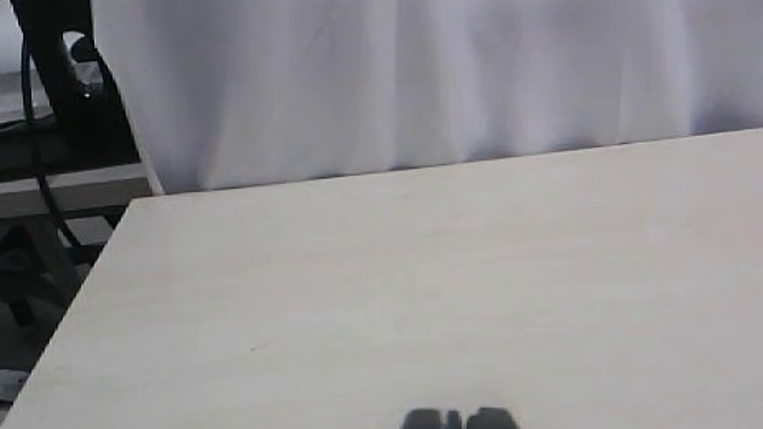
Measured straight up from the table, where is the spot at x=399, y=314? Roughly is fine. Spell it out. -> zero inches
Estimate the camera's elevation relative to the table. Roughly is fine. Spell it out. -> eleven inches
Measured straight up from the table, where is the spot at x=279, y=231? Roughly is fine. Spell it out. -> zero inches
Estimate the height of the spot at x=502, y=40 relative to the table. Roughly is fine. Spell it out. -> four inches
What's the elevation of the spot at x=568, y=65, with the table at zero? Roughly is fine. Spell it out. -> three inches
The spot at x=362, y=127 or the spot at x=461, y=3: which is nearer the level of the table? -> the spot at x=362, y=127
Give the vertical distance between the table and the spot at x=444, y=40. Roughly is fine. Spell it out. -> four inches
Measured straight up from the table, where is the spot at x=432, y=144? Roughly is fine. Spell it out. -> one inch
